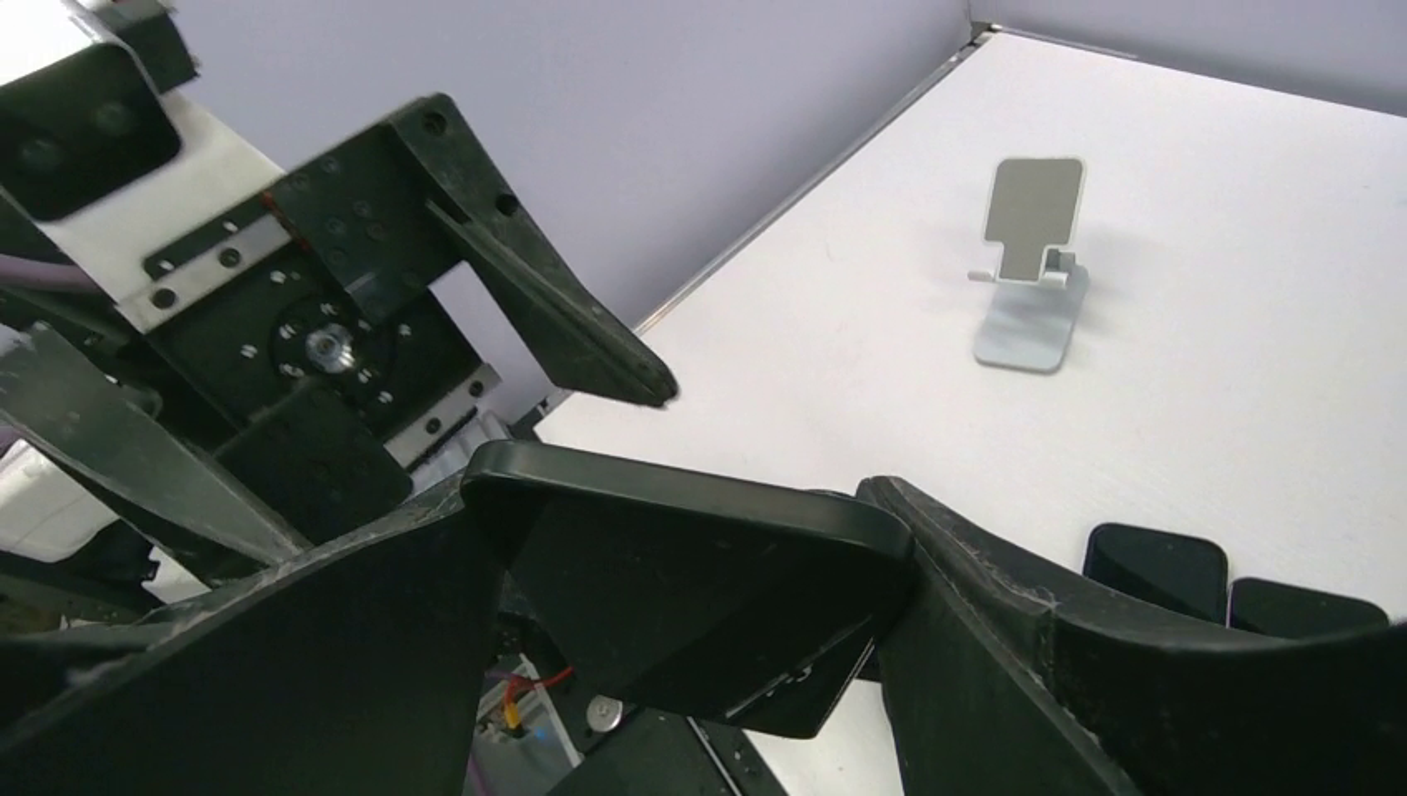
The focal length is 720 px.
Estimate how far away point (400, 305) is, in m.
0.23
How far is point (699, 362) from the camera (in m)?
0.72
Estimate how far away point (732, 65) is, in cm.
73.2
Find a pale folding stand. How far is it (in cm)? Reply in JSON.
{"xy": [1042, 282], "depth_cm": 52.0}
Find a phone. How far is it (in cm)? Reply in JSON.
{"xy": [1155, 564], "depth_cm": 44.4}
